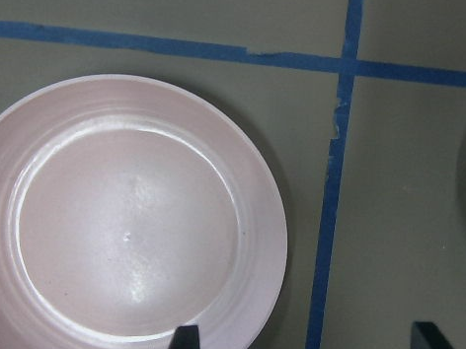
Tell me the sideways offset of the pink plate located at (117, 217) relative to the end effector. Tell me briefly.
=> 11 centimeters left, approximately.
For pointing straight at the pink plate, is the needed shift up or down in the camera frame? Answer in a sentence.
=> I'd say up.
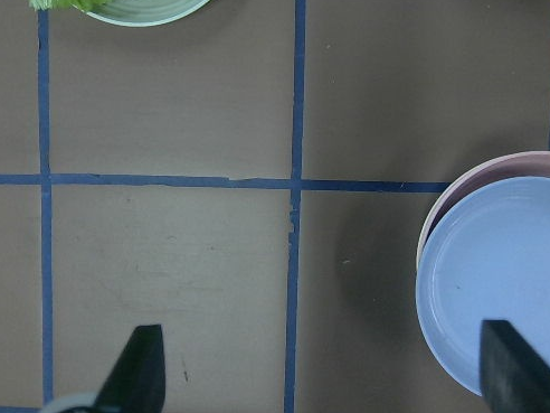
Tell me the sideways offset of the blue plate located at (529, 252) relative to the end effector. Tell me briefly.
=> 22 centimeters right, approximately.
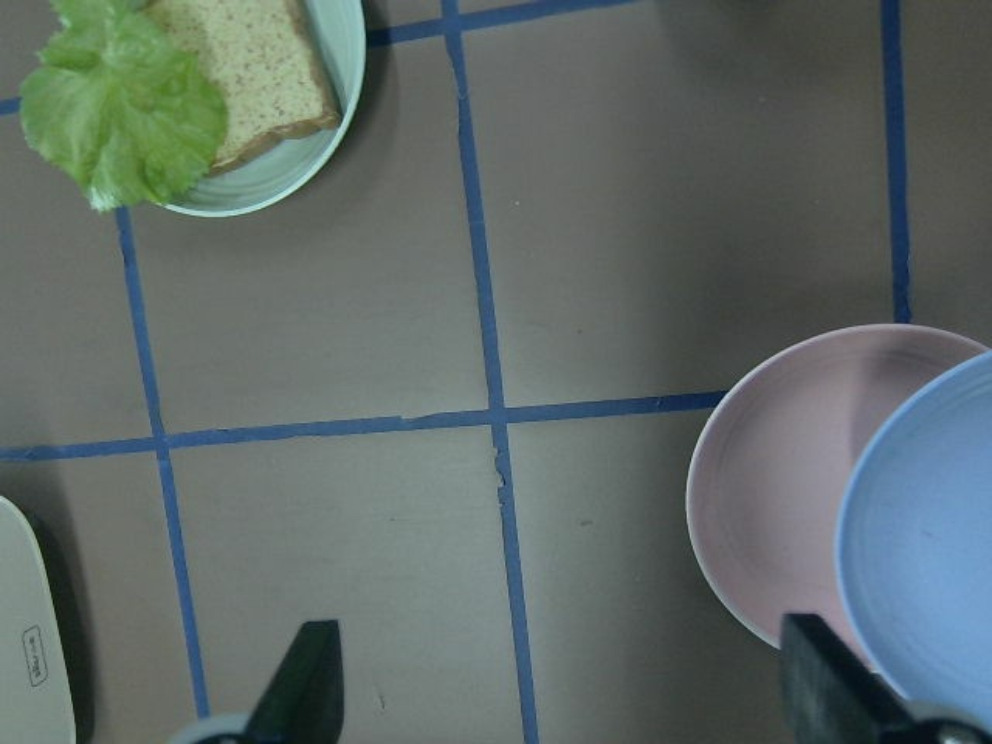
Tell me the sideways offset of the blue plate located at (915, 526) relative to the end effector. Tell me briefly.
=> 20 centimeters right, approximately.
